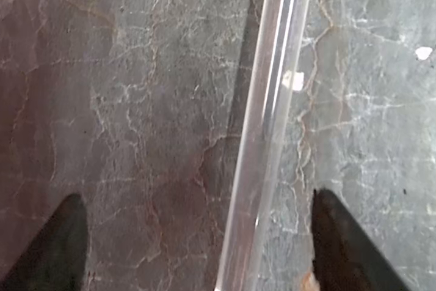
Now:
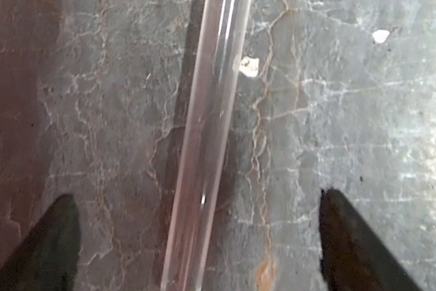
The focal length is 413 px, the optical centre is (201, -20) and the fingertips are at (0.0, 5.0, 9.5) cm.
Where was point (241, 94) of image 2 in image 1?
[284, 107]
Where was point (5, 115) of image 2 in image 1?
[59, 122]
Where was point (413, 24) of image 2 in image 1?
out of view
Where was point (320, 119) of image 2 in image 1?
[363, 132]
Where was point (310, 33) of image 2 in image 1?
[354, 49]
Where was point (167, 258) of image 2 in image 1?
[221, 264]
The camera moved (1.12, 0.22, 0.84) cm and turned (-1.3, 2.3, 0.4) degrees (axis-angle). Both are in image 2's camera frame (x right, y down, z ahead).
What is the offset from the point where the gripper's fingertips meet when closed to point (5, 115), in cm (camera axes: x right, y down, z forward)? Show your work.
Same point in image 1: (59, 122)
Lens distortion: small
Corrected for the turn = (59, 122) rotated by (1.3, -2.3, -0.4) degrees = (42, 115)
Disparity in x = 42 - 5 = 37 px
Pixels from centre = 42 - 201 = -159 px
Depth = (focal length × move right - pixels from centre × move ahead) / disparity = (413 × 1.12 - (-159) × 0.84) / 37 = (462.56 - (-133.56)) / 37 = 596.12 / 37 = 16.1 cm
Right of the camera ≈ -7.7 cm
Down from the camera ≈ 4.9 cm
Offset = (right, down, depth) - fingertips = (-7.7, 4.9, 16.1) - (0.0, 5.0, 9.5) = (-7.7, -0.1, 6.6) cm
Between the fingers? no
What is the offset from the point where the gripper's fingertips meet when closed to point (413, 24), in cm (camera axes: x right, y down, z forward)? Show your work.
Same point in image 1: out of view, so can't triangulate
Depth ≈ 13.3 cm
Right of the camera = (x - centre x) × depth / focal length = (413 - 201) × 13.3 / 413 = 6.8 cm
Down from the camera = (y - centre y) × depth / focal length = (24 - (-20)) × 13.3 / 413 = 1.4 cm
Offset = (right, down, depth) - fingertips = (6.8, 1.4, 13.3) - (0.0, 5.0, 9.5) = (6.8, -3.6, 3.8) cm
Between the fingers? no
